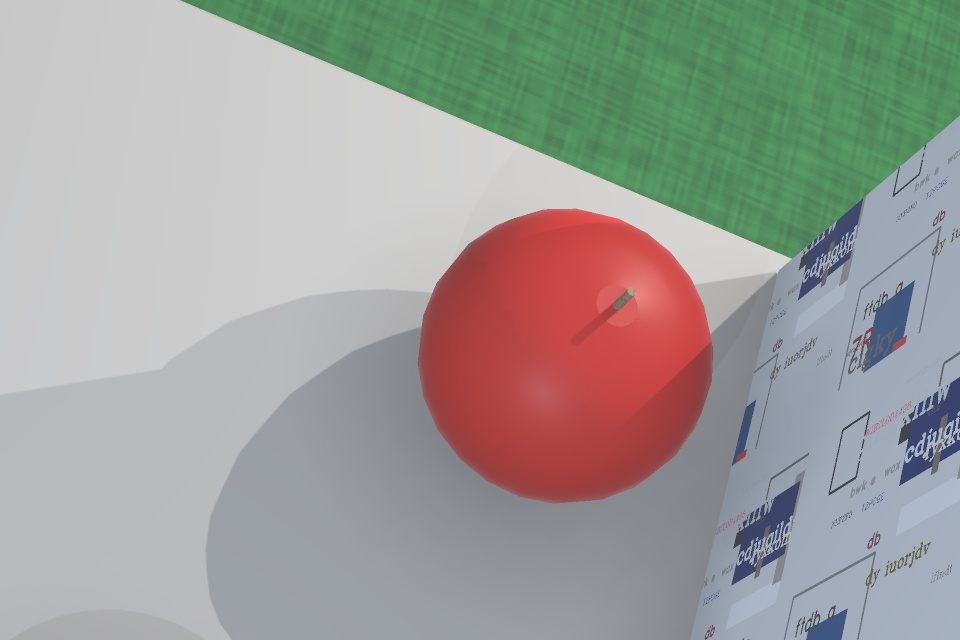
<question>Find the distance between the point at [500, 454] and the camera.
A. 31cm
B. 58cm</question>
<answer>B. 58cm</answer>
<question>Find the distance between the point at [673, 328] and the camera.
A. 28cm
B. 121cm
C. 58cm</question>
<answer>C. 58cm</answer>
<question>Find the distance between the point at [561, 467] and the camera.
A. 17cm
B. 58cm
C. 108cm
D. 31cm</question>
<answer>B. 58cm</answer>
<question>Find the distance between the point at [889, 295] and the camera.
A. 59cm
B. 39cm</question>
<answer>A. 59cm</answer>
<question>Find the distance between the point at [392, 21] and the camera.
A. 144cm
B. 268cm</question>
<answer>A. 144cm</answer>
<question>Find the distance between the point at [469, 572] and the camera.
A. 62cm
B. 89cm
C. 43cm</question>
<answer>A. 62cm</answer>
